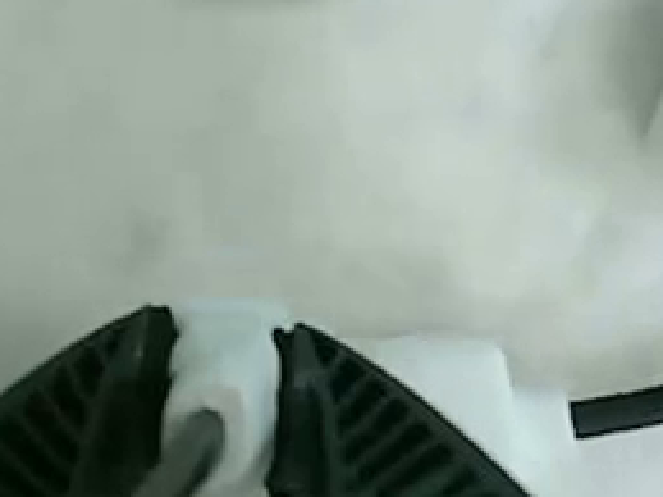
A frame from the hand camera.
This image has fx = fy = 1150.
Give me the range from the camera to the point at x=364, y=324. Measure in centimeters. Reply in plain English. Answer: Looks like 16.4 centimeters.
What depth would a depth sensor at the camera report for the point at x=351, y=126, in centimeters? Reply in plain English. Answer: About 16.5 centimeters.
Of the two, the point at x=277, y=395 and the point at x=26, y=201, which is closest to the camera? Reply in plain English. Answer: Should be the point at x=277, y=395.
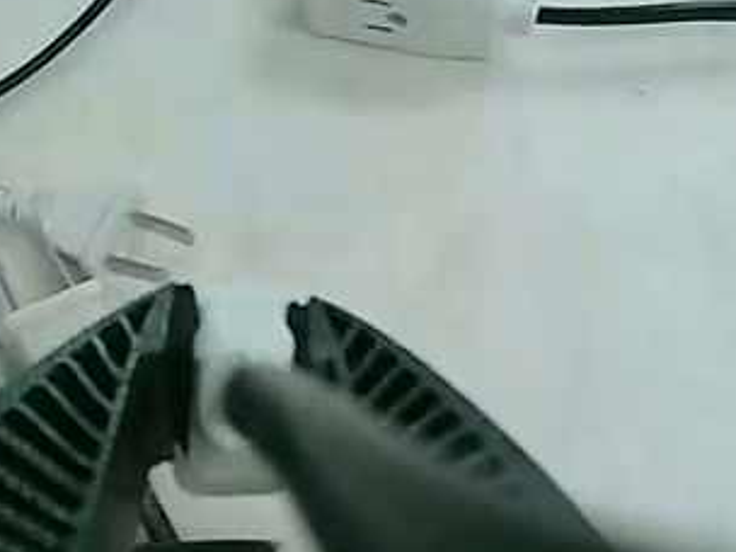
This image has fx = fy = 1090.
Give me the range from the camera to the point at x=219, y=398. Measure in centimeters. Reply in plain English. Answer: Looks like 12.0 centimeters.
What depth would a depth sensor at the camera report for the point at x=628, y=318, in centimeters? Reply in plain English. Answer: About 24.2 centimeters.
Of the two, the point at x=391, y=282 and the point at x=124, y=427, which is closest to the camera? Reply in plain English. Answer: Should be the point at x=124, y=427.
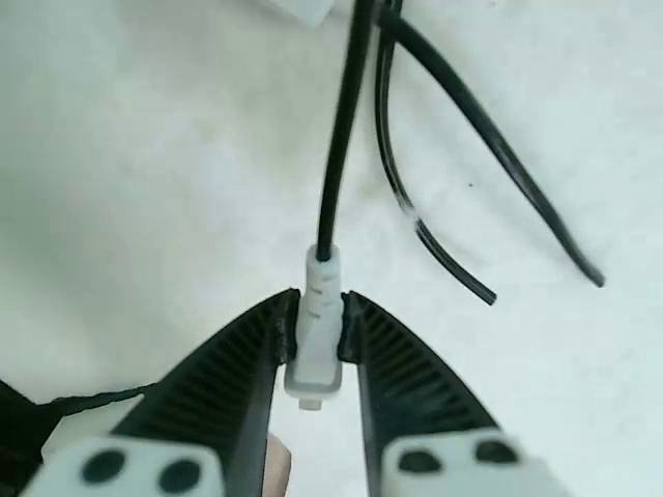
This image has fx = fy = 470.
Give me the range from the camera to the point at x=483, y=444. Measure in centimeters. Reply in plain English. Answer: Looks like 7.7 centimeters.
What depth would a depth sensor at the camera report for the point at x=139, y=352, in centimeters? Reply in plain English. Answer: About 20.5 centimeters.
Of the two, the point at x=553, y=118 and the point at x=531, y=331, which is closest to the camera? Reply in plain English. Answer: Should be the point at x=553, y=118.
